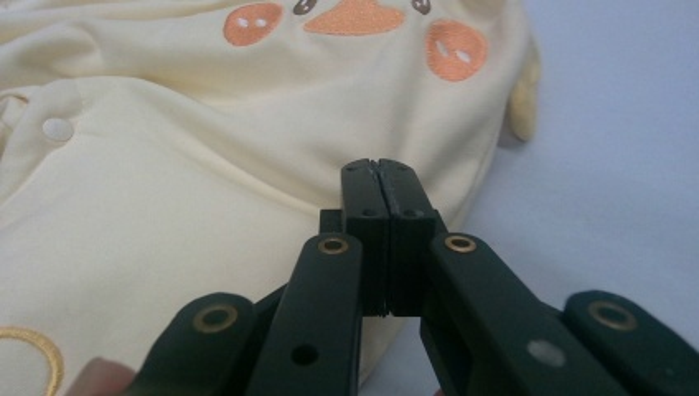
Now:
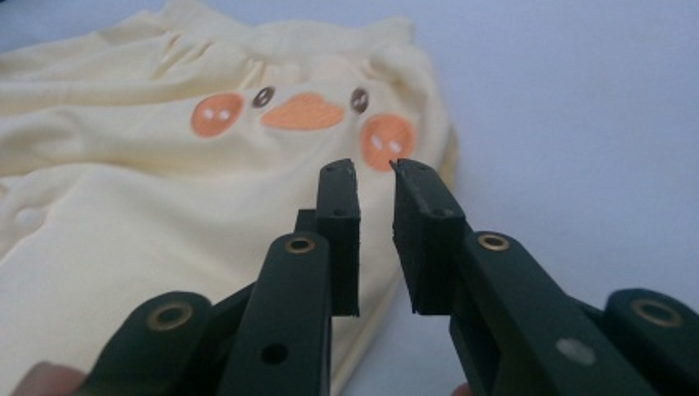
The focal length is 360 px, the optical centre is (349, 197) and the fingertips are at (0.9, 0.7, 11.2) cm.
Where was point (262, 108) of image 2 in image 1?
[306, 14]
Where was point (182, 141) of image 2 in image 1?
[213, 49]
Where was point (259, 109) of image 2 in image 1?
[302, 16]
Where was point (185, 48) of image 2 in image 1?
out of view
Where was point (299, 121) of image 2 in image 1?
[350, 25]
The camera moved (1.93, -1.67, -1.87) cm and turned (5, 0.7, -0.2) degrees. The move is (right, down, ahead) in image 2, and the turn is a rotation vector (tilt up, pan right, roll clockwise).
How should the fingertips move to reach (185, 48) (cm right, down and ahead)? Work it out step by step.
In image 1: out of view, so can't triangulate
Depth by eye: about 21.4 cm
Right of the camera: about -9.8 cm
Down from the camera: about -9.0 cm
Offset = (right, down, depth) - fingertips = (-9.8, -9.0, 21.4) - (0.9, 0.7, 11.2) = (-10.7, -9.7, 10.2) cm
If I closed now, would that point be between the fingertips? no
